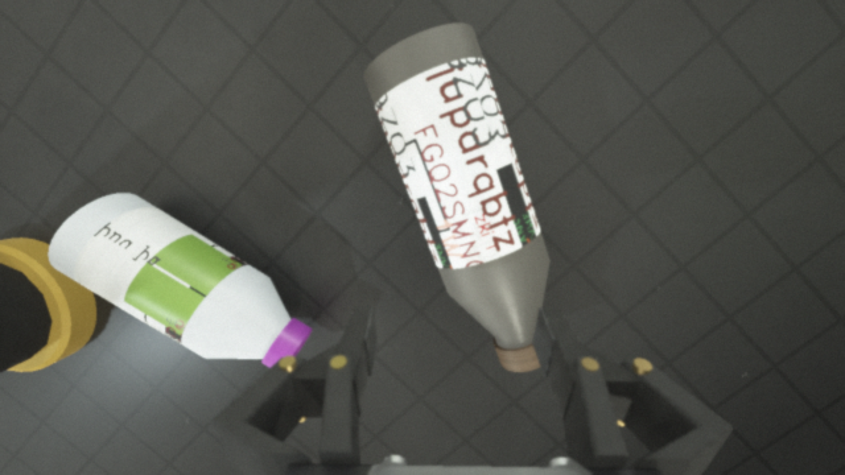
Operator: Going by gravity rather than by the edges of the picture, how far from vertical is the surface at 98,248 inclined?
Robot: 69 degrees
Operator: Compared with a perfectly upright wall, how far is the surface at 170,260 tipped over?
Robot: 41 degrees
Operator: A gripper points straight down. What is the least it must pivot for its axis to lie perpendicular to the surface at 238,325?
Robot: 38 degrees
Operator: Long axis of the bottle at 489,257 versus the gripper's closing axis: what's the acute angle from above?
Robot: 69 degrees
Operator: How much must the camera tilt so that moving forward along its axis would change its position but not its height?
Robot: 78 degrees
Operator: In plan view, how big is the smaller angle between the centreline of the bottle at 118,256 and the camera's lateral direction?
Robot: 33 degrees
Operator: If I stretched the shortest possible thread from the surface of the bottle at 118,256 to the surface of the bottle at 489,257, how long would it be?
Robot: 86 mm
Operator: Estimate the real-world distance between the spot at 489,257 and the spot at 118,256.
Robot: 186 mm
